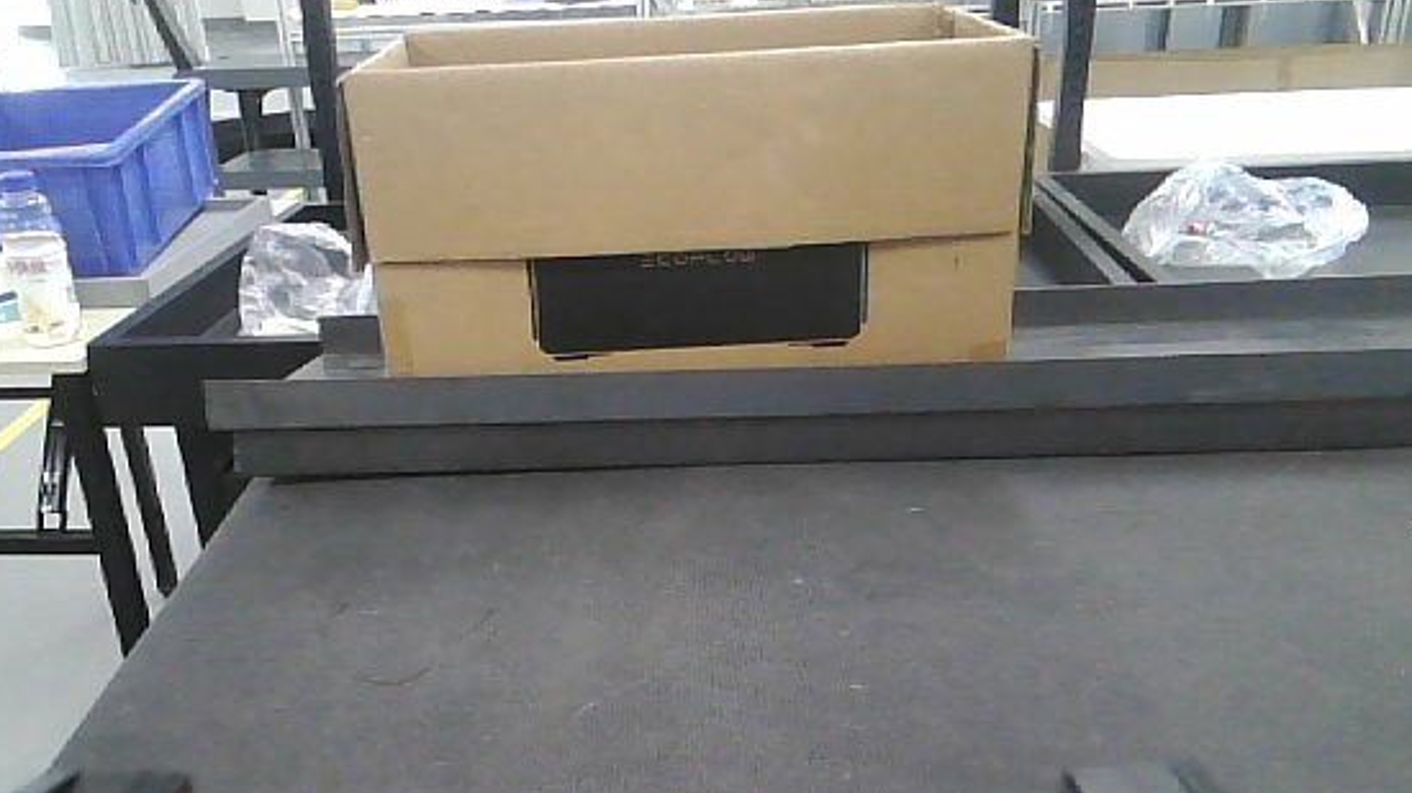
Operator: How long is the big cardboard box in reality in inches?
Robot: 17.6 inches
